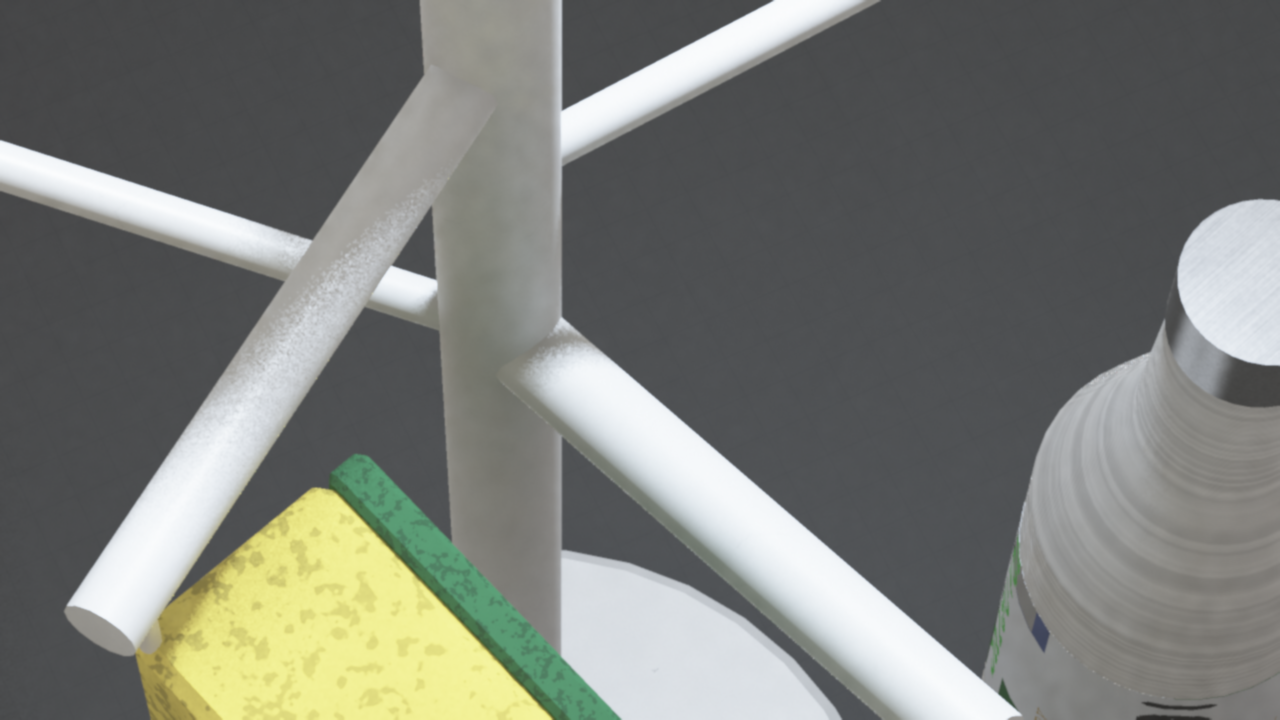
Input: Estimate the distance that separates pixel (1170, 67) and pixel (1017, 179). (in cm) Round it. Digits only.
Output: 5
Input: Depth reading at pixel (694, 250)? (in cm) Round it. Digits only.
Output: 98
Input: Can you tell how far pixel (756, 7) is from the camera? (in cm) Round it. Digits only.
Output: 101
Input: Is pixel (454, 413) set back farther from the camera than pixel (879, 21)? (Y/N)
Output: N.
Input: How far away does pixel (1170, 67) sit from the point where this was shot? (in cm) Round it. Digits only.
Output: 100
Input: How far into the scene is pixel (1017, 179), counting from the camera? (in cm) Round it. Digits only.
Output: 99
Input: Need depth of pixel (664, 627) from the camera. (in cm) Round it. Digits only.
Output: 93
